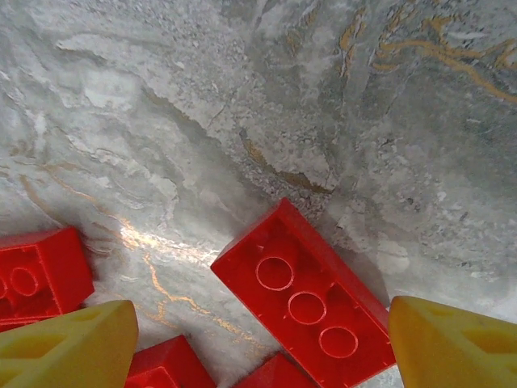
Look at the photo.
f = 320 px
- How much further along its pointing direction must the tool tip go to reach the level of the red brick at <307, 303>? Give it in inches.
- 0.4 in
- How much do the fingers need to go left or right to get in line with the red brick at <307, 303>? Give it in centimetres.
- 1.5 cm to the right
